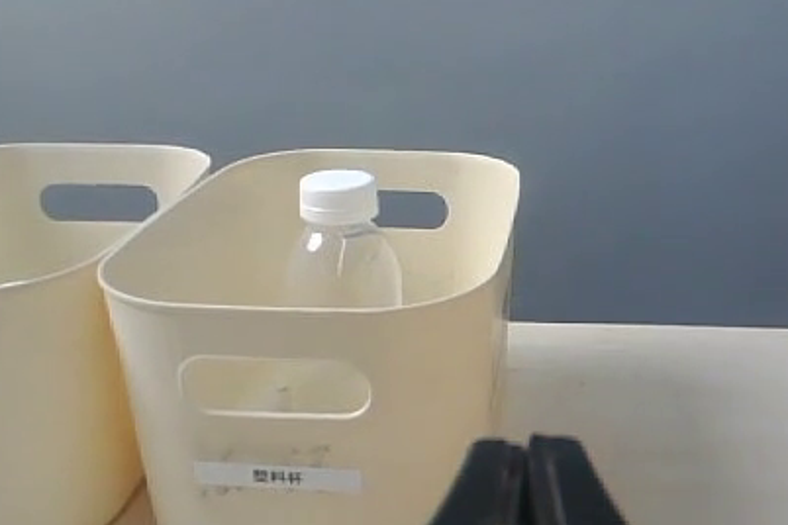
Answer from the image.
**Question:** With the gripper opened to 0.05 metres, will the white cap at (336, 196) fit between the fingers?
**Answer:** yes

**Question:** i need the depth for the bottle at (345, 265)
Answer in a sentence.
**Answer:** The bottle at (345, 265) is at a depth of 0.500 metres.

**Question:** I'd like to know the distance between the bottle at (345, 265) and the white cap at (336, 196). Answer in a sentence.
**Answer:** As the crow flies, the bottle at (345, 265) to the white cap at (336, 196) is 0.038 metres.

**Question:** What's the depth to the white cap at (336, 196)? Answer in a sentence.
**Answer:** The camera's distance to the white cap at (336, 196) comes out to 0.485 metres.

